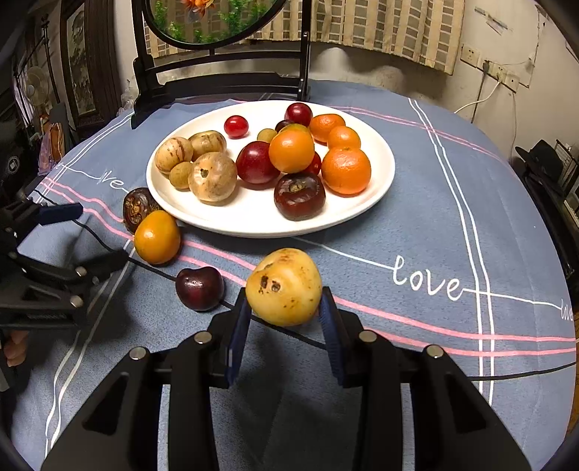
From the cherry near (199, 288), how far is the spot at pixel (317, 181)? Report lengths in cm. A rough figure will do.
It comes to 12 cm.
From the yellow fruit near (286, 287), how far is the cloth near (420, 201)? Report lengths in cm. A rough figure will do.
It comes to 18 cm.
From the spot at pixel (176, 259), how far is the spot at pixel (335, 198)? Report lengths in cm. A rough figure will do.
It comes to 14 cm.
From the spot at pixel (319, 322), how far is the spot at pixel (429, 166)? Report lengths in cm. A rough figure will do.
It comes to 23 cm.
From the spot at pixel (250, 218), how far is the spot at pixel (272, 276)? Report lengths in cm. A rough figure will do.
It comes to 9 cm.
